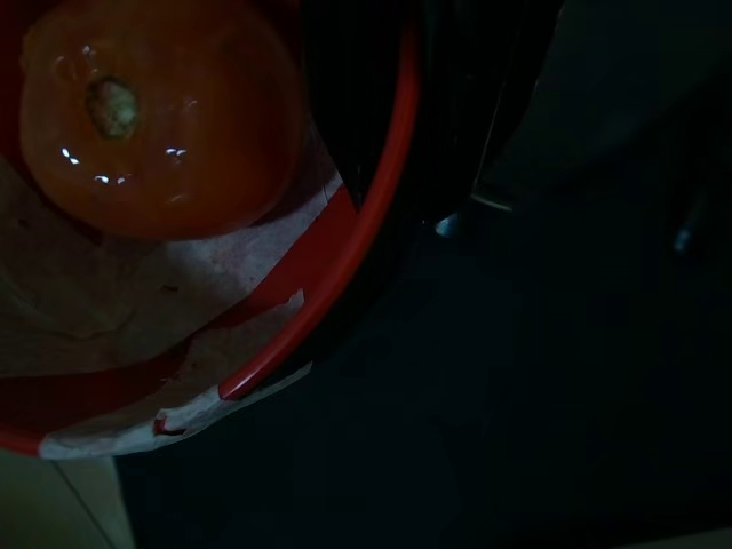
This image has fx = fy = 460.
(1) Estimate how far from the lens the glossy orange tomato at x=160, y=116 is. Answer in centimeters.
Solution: 9.0 cm.
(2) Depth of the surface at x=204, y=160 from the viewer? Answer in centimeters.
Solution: 9.2 cm.
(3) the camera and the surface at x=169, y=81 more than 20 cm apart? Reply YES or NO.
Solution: NO.
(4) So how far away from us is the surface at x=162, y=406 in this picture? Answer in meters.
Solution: 0.084 m.
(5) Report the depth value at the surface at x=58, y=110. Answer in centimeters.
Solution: 9.5 cm.
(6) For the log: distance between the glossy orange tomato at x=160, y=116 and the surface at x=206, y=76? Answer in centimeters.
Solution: 1.2 cm.
